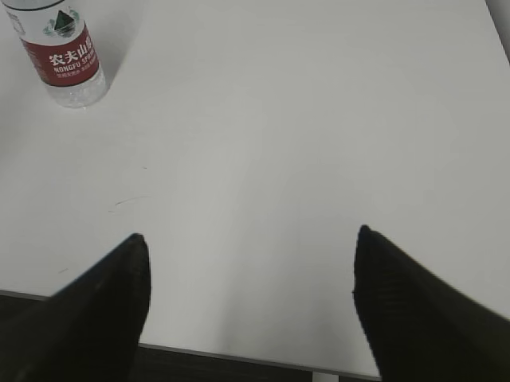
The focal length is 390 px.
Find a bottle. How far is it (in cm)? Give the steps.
Location: (66, 56)
Opposite edges: (30, 59), (88, 31)
Apparent size = sqrt((88 - 30)^2 + (59 - 31)^2) = 64 px
Real size: about 6.3 cm
Depth = focal length * real size / apparent size = 390 * 6.3 / 64 = 38.4 cm
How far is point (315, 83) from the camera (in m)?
0.49
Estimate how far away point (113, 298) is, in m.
0.09
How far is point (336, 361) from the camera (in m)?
0.31
